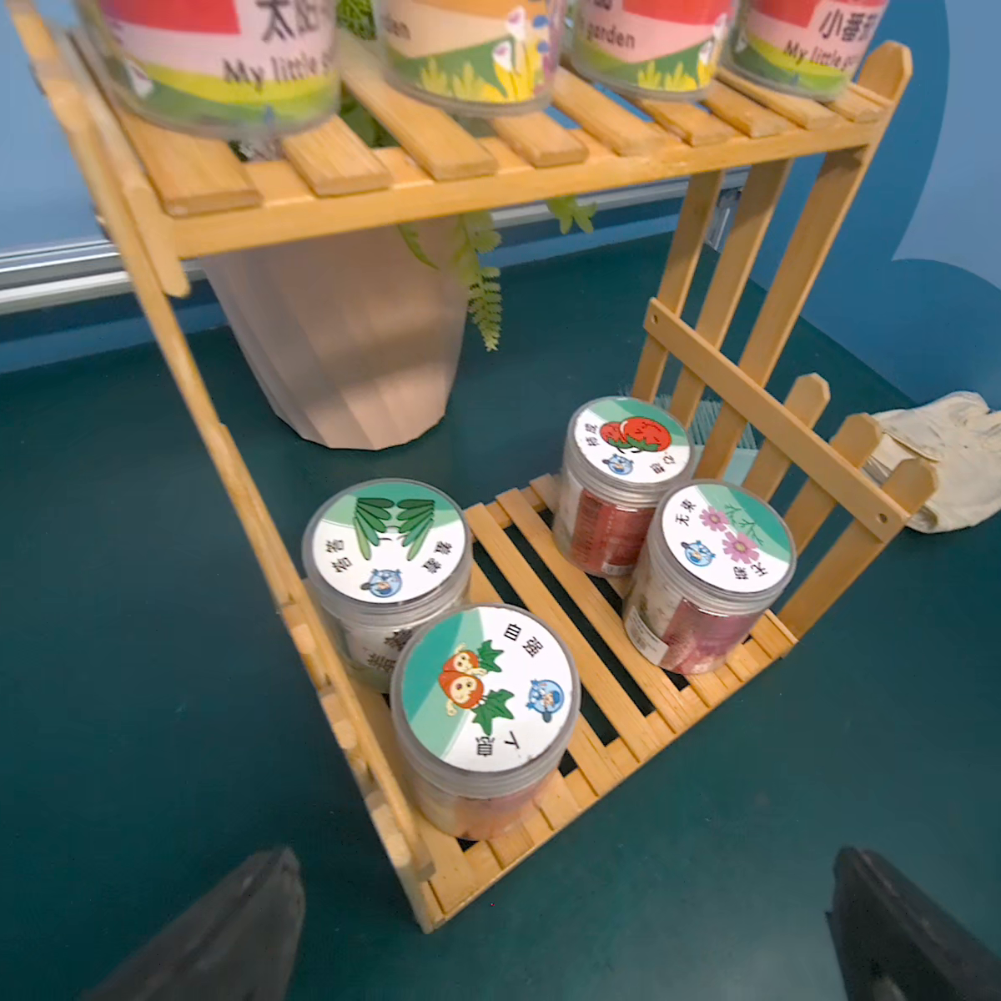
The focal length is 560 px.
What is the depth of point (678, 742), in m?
0.350
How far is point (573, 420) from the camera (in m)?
0.350
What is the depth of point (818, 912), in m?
0.308
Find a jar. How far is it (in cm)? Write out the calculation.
Position in the image: (627, 450)
Edges: (564, 555), (656, 407)
Span in pixels = √((656 − 564)² + (555 − 407)²) = 174 px
Physical span ≈ 11.1 cm
Distance = focal length × physical span / span in pixels = 560 × 11.1 / 174 = 35.7 cm
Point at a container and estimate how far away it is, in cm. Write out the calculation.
Position in the image: (483, 682)
Edges: (398, 747), (579, 691)
Span in pixels = √((579 − 398)² + (747 − 691)²) = 189 px
Physical span ≈ 7.8 cm
Distance = focal length × physical span / span in pixels = 560 × 7.8 / 189 = 23.1 cm
